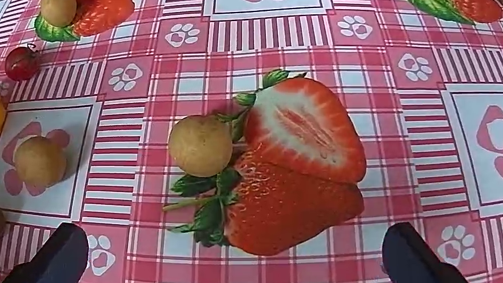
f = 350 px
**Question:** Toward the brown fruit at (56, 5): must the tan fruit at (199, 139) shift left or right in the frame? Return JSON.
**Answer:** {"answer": "left"}

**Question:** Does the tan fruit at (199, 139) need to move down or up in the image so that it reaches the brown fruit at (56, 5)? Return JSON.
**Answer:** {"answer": "up"}

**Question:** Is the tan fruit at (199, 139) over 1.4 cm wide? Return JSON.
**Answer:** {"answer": true}

